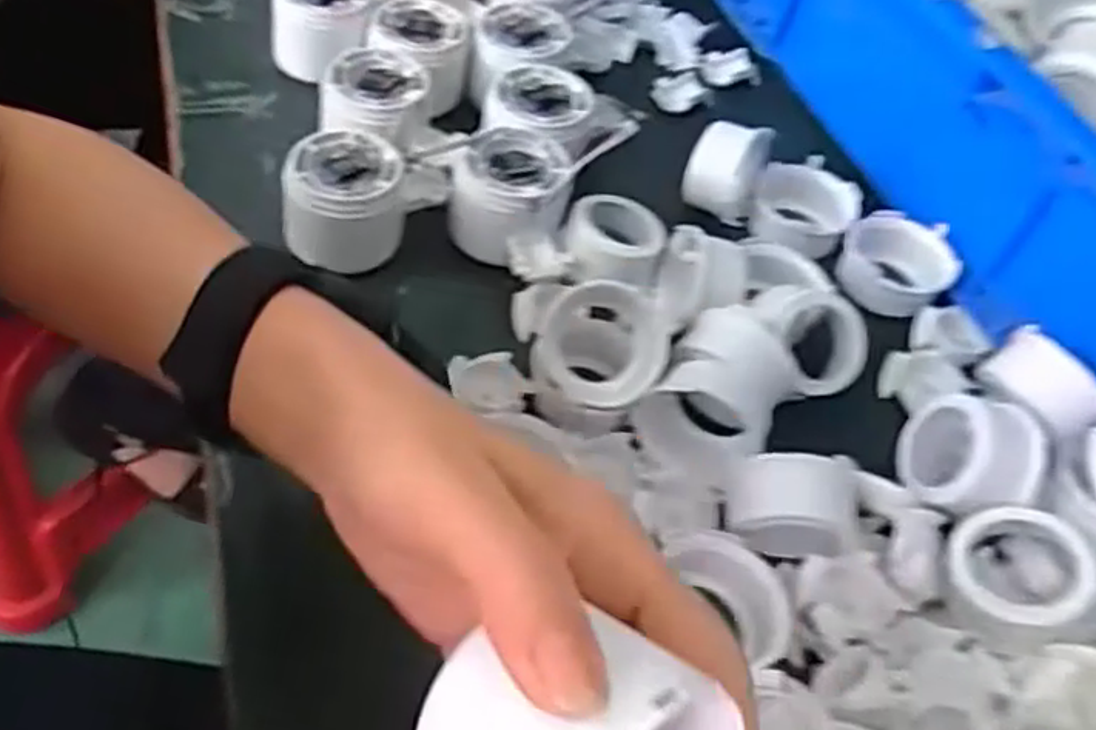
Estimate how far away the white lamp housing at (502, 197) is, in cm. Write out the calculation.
Edges: (509, 127), (509, 268)
Physical size ≈ 7.3 cm
Apparent size = 268 − 127 = 141 px
Focal length ≈ 980 px
Distance from the camera = focal length × physical size / apparent size = 980 × 7.3 / 141 = 50.7 cm
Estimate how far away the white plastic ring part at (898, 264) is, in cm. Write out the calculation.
Edges: (835, 266), (962, 266)
Physical size ≈ 6.7 cm
Apparent size = 962 − 835 = 127 px
Distance from the camera = focal length × physical size / apparent size = 980 × 6.7 / 127 = 51.7 cm
